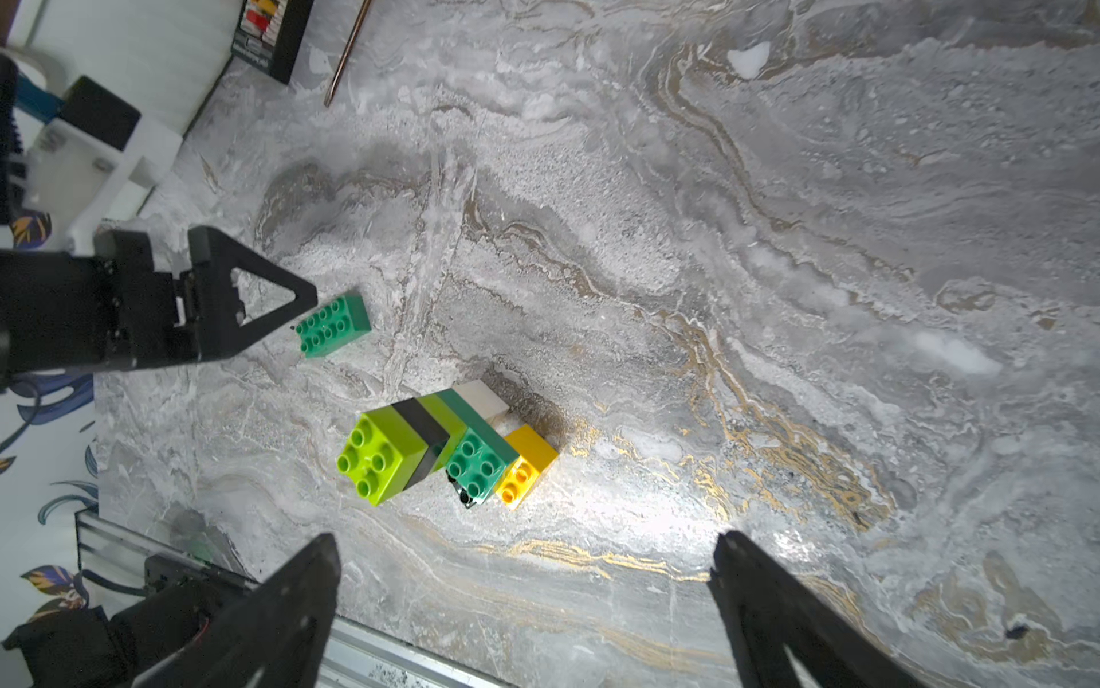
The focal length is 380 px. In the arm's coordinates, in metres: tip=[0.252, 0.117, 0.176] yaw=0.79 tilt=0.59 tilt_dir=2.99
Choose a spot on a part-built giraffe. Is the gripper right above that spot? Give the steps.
Part-built giraffe: at (439, 448)
Where the gripper would land: (630, 422)
Gap right in the picture ≈ -0.092 m
Gap up in the picture ≈ -0.007 m
Picture right, in the arm's axes = (cos(yaw), sin(yaw)) = (cos(0.79), sin(0.79)) = (0.704, 0.710)
Picture up, in the arm's axes = (-sin(yaw), cos(yaw)) = (-0.710, 0.704)
Move = gap right · picture right + gap up · picture up = -0.092 · (0.704, 0.710) + (-0.007) · (-0.710, 0.704) = (-0.060, -0.070) m
Goal = tip + move = (0.252, 0.117) + (-0.060, -0.070) = (0.192, 0.047) m
Distance to move = √((-0.060)² + (-0.070)²) = 0.092 m
Lined up (within 0.02 m)? 0.092 ≥ 0.02, so no
